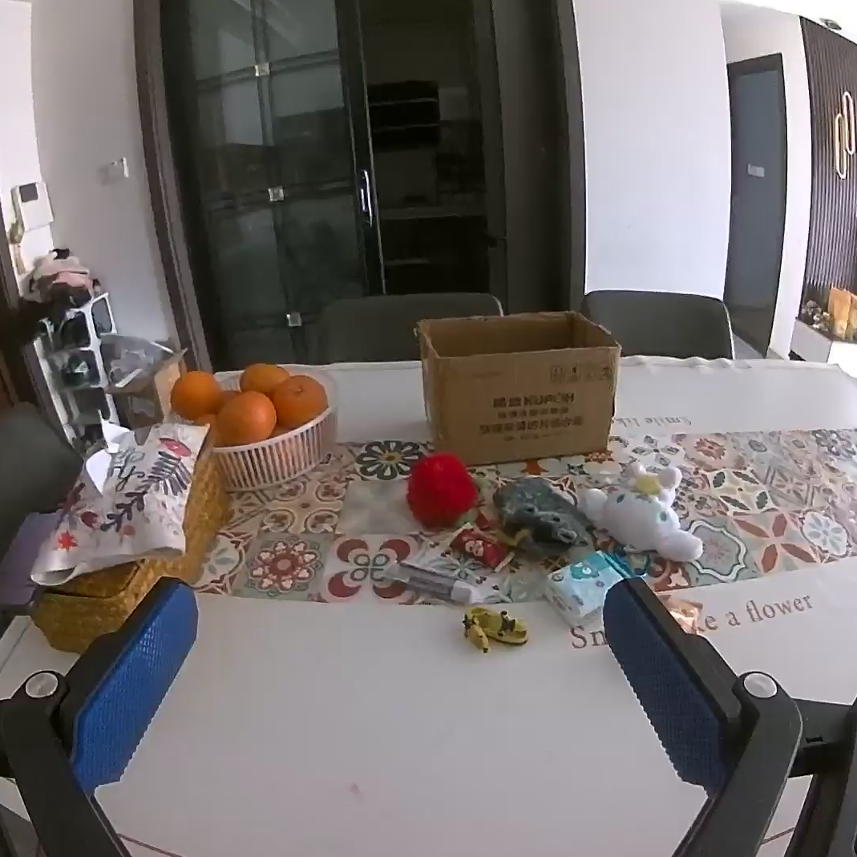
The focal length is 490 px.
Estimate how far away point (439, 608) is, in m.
0.434
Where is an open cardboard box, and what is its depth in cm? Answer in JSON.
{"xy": [519, 386], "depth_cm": 56.1}
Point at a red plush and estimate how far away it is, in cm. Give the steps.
Position in the image: (442, 488)
Edges: (421, 458), (457, 522)
Size in the image = √((457 - 421)² + (522 - 458)²) = 73 px
Physical size ≈ 7.7 cm
Depth = focal length × physical size / size in the image = 490 × 7.7 / 73 = 51.7 cm
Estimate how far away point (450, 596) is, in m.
0.443
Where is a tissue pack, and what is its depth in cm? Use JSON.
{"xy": [591, 588], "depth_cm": 39.7}
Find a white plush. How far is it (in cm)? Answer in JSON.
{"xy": [643, 511], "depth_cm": 44.5}
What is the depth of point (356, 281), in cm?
178.3
